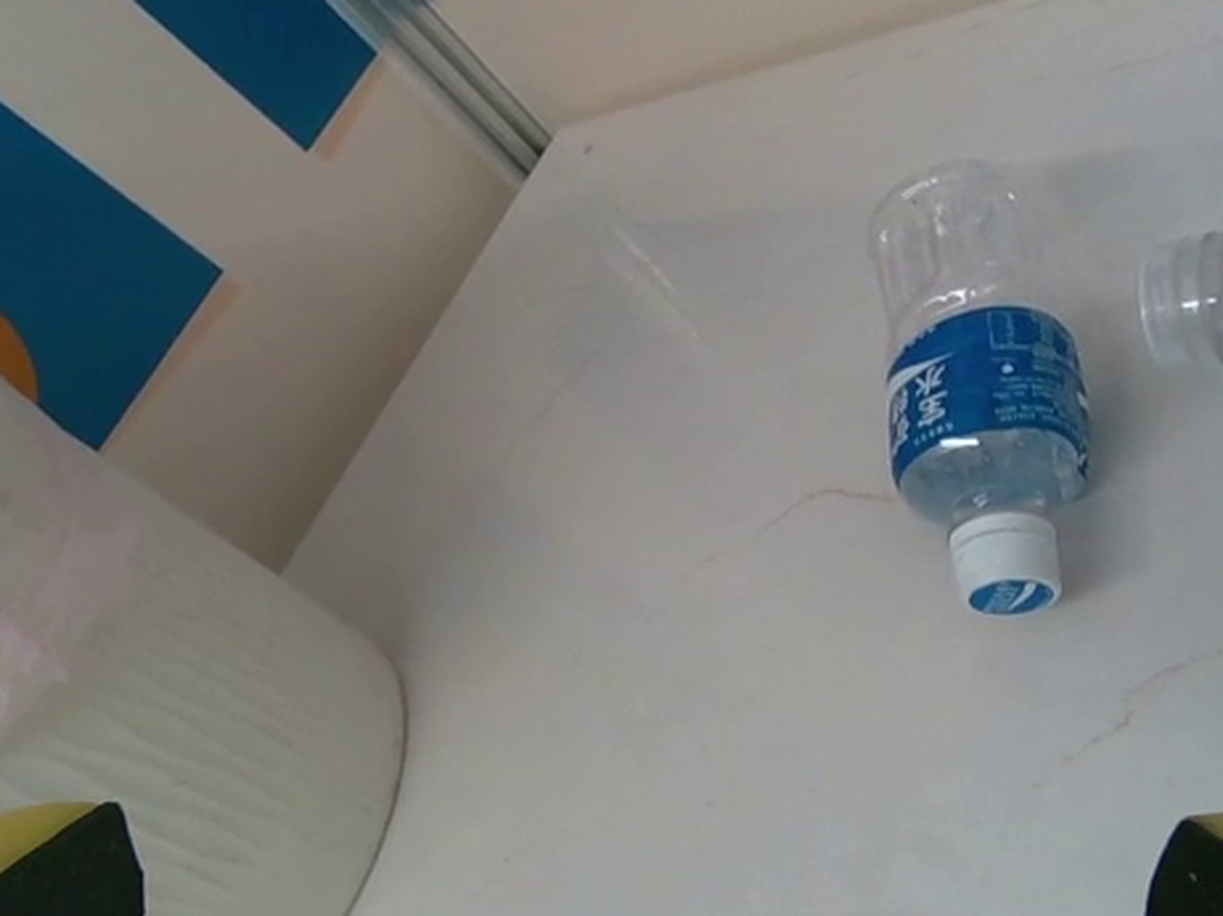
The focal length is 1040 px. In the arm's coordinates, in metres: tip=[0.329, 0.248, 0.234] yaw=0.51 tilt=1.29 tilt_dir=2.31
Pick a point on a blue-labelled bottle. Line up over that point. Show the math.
Blue-labelled bottle: at (980, 393)
Spot straight below the gripper: below the image
Offset right in the image ~ 0.009 m
Offset up in the image ~ 0.198 m
Image right, in the arm's axes = (cos(yaw), sin(yaw)) = (cos(0.51), sin(0.51)) = (0.873, 0.488)
Image up, in the arm's axes = (-sin(yaw), cos(yaw)) = (-0.488, 0.873)
Move = offset right * image right + offset up * image up = 0.009 * (0.873, 0.488) + 0.198 * (-0.488, 0.873) = (-0.089, 0.177) m
New position = tip + move = (0.329, 0.248) + (-0.089, 0.177) = (0.240, 0.425) m
Distance to move = sqrt((-0.089)**2 + 0.177**2) = 0.198 m
Lined up before moving (within 0.02 m)? 0.198 >= 0.02, so no
